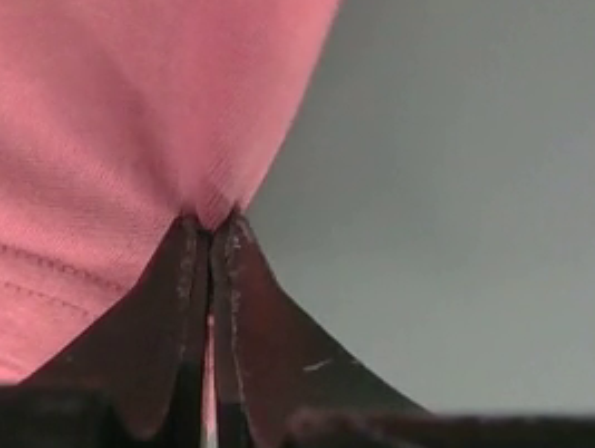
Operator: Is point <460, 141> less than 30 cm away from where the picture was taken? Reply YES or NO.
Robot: YES
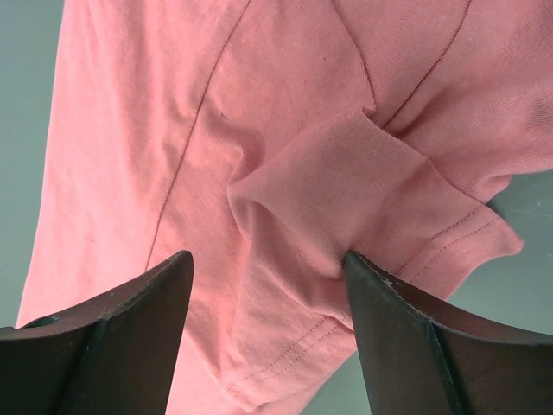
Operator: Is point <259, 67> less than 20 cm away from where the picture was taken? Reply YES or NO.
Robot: YES
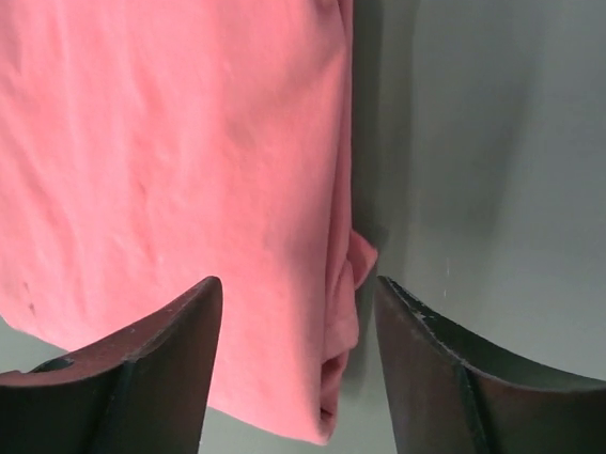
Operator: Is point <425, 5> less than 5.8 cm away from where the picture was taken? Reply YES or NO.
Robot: NO
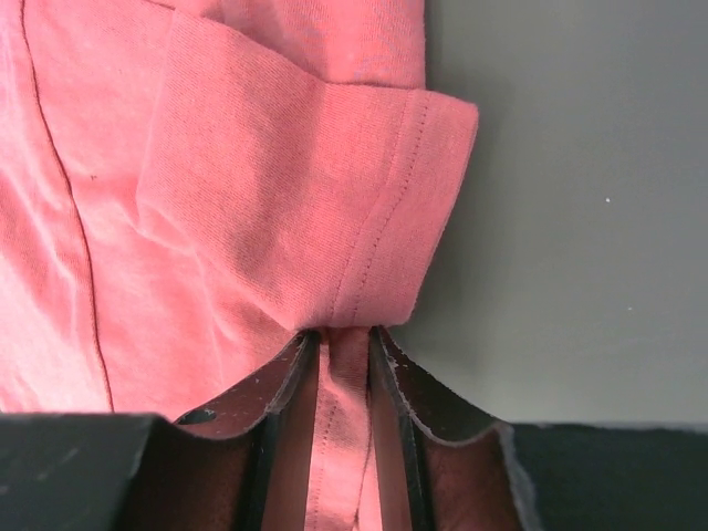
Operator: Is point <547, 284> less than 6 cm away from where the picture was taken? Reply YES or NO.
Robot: NO
